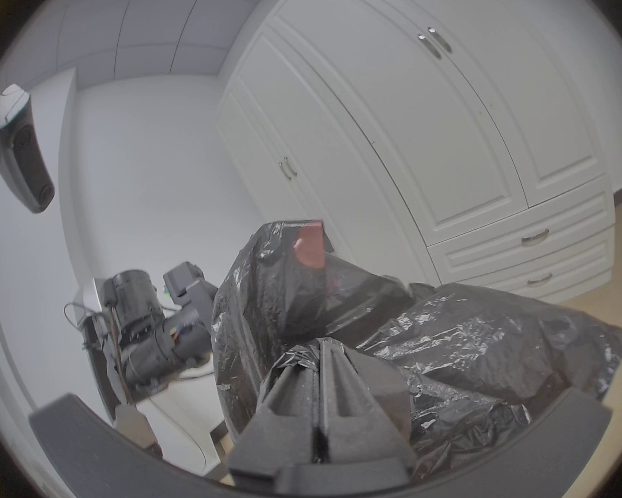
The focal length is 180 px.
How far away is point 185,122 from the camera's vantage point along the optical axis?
985mm

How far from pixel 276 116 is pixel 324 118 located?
28.2 centimetres

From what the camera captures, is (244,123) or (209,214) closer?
(244,123)

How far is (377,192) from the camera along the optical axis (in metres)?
0.663

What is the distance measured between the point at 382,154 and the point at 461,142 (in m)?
0.271

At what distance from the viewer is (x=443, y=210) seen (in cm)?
54.1

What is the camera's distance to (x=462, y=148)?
1.372 feet

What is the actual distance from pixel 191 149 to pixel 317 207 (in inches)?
38.16

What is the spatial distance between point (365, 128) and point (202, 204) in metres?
1.090

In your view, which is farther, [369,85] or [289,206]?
[289,206]

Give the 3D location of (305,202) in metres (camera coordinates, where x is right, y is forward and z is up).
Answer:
(-0.025, 0.898, 0.234)

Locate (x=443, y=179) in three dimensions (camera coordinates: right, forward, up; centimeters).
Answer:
(43.9, 49.7, 23.3)

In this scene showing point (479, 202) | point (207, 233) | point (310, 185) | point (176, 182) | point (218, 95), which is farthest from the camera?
point (218, 95)

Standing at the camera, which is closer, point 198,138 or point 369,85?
point 369,85

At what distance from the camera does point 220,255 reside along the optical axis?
3.788ft

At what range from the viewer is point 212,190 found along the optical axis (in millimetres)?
1166

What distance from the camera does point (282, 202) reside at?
1.002m

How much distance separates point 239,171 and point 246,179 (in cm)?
8.9

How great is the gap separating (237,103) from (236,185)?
0.565 meters

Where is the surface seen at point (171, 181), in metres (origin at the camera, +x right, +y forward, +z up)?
(-0.863, 0.920, 0.416)

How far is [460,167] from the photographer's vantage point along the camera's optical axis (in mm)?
447

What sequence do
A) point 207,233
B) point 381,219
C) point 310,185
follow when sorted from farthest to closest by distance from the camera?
1. point 207,233
2. point 310,185
3. point 381,219

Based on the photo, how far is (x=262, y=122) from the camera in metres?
0.827
